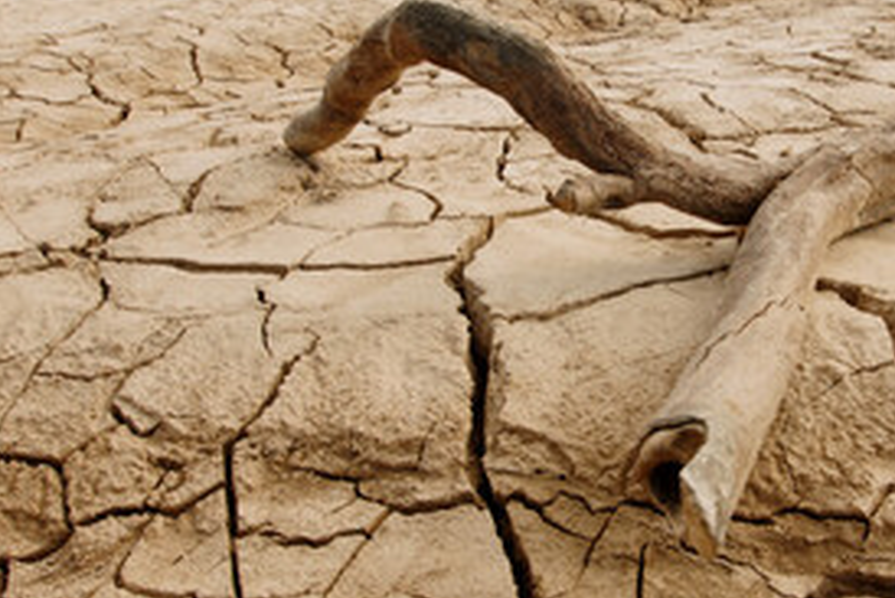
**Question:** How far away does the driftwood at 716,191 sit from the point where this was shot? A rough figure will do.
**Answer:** 0.84 meters from the camera.

